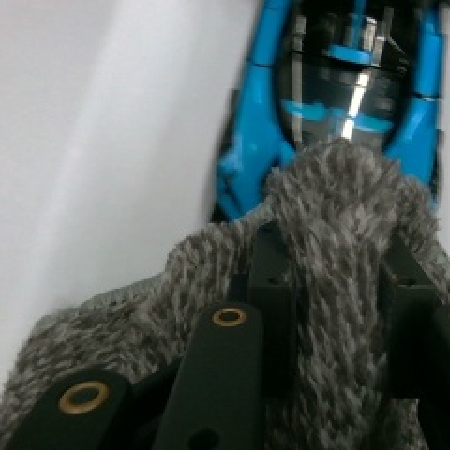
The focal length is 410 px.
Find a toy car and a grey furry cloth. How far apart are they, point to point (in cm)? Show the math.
Toy car: pixel (344, 79), depth ≈ 14.5 cm
Grey furry cloth: pixel (344, 201), depth ≈ 8.5 cm
Difference across the image ≈ 4.8 cm
Depth difference = 14.5 - 8.5 = 6.0 cm
Straight-line distance = √(difference across the image² + depth difference²) = √(4.8² + 6.0²) = 7.7 cm
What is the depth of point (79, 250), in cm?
13.3
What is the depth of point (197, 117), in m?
0.15
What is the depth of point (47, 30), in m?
0.16
